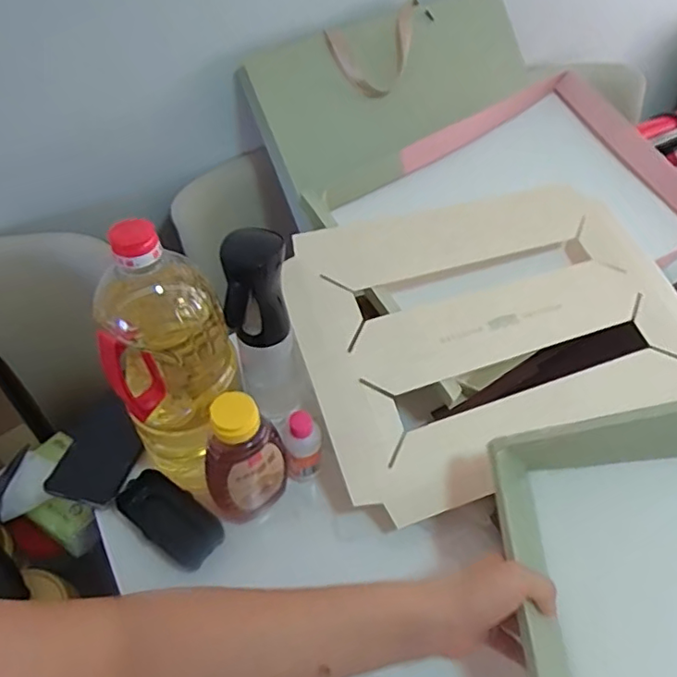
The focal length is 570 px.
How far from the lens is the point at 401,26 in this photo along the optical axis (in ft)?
2.587

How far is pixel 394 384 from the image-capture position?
577 millimetres

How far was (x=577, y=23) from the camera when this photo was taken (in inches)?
47.08

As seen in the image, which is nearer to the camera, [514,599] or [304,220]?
[514,599]

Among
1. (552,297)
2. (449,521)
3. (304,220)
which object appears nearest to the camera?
(449,521)

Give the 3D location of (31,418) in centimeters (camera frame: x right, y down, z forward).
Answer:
(-39.5, 10.3, 74.1)

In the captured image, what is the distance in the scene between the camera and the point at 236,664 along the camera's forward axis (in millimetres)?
382

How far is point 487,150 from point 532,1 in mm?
546

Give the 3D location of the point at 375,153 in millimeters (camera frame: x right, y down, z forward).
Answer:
(55, -271, 841)

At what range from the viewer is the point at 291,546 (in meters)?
0.566

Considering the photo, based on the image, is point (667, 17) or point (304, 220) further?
point (667, 17)

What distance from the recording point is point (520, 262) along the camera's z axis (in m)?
0.702

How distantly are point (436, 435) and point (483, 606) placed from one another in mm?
185

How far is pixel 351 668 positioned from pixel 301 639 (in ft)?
0.149

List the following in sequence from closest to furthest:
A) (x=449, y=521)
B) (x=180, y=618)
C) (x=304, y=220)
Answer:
(x=180, y=618)
(x=449, y=521)
(x=304, y=220)

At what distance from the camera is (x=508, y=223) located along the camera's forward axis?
26.46 inches

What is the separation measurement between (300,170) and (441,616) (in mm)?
608

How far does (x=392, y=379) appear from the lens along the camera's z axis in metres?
0.577

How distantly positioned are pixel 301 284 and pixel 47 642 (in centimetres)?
37.1

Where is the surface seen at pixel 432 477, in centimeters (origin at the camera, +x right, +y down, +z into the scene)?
(8.9, 13.3, 54.7)

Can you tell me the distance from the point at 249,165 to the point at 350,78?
0.210 meters

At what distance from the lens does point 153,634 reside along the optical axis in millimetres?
374
